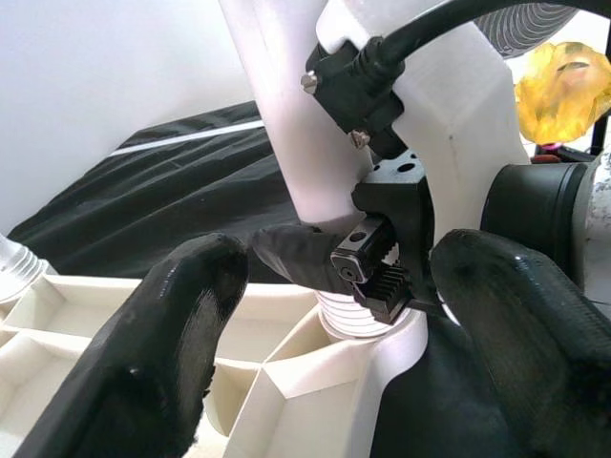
> the camera and the point at (517, 355) less than 3 centimeters apart?
no
> What is the depth value of the point at (31, 323), in cm? Roughly is fine.
32
> Does the gap between the lens and the point at (433, 267) exceed 4 centimeters?
yes
> What's farther from the viewpoint: the point at (355, 405) or the point at (489, 209)?
point at (355, 405)
> I'm trying to figure out if the point at (530, 358) or the point at (481, 204) is closer to the camera. Which?
point at (530, 358)
> how far is it the point at (355, 405) to the point at (489, 209)
Measure in cm. Roughly is fine.
12
> How far apart are the point at (31, 323) and the point at (517, 355) in real space, point to point, in cm? Roughly is fine.
37
